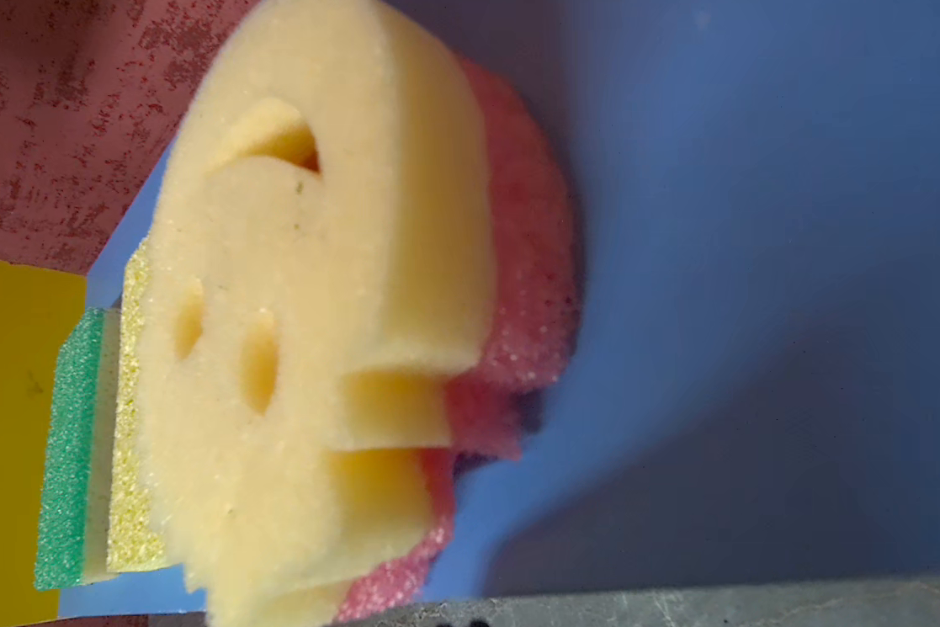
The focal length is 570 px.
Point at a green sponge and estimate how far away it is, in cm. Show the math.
Pixel: (71, 538)
Edges: (72, 586), (81, 319)
Size in pixels = sqrt((81 - 72)**2 + (586 - 319)**2) = 267 px
Real size ~ 11.3 cm
Distance from the camera = focal length * real size / size in pixels = 570 * 11.3 / 267 = 24.1 cm
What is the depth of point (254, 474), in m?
0.090
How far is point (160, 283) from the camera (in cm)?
12.8
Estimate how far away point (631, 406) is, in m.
0.084
